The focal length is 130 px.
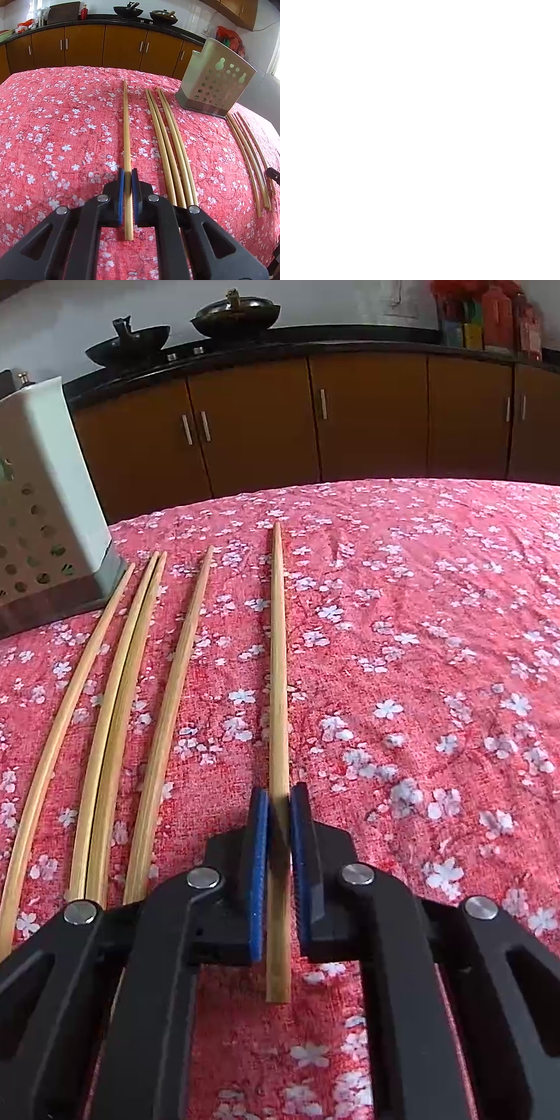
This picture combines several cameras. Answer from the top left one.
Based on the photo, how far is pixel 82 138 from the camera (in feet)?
0.479

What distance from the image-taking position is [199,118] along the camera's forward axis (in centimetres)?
23.4

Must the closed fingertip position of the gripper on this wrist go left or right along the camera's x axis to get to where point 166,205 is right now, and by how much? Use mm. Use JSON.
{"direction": "right", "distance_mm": 29}

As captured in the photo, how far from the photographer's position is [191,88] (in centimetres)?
21.1

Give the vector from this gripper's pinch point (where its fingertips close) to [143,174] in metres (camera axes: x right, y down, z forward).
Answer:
(0.016, 0.000, 0.007)

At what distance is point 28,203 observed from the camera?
0.267ft

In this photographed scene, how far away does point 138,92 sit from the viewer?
240mm

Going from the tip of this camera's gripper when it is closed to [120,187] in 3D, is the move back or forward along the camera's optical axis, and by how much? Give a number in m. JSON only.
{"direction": "back", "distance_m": 0.040}

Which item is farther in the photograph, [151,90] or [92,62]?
[92,62]

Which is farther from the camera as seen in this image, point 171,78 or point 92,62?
point 92,62

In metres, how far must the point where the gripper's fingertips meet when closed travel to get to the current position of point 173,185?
0.050

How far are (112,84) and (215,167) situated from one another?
0.231m

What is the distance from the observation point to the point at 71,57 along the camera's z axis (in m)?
0.972

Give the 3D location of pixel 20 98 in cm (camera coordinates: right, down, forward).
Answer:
(-22.2, -8.0, 16.4)

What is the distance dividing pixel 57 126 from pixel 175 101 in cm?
21.3

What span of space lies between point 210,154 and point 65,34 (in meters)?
1.378

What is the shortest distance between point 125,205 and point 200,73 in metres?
0.216

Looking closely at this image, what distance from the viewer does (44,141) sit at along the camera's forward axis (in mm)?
129

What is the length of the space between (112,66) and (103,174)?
1.306 metres

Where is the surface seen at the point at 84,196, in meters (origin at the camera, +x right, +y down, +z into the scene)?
(-0.050, 0.053, 0.106)

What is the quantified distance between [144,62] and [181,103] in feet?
3.844

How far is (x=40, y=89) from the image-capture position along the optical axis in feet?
0.619

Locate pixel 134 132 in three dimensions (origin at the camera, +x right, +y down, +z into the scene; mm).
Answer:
(-7, -9, 171)

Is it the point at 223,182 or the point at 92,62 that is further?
the point at 92,62

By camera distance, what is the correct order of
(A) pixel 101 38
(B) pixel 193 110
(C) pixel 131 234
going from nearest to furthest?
1. (C) pixel 131 234
2. (B) pixel 193 110
3. (A) pixel 101 38

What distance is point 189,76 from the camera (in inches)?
8.30

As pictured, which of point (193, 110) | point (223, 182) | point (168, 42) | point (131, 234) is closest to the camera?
point (131, 234)
